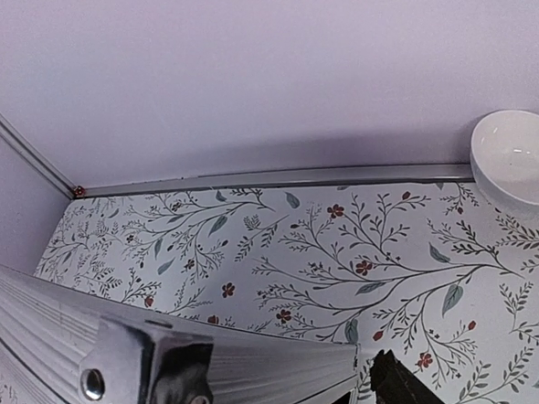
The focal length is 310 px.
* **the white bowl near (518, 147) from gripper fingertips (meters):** 0.318
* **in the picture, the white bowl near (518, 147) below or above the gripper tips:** above
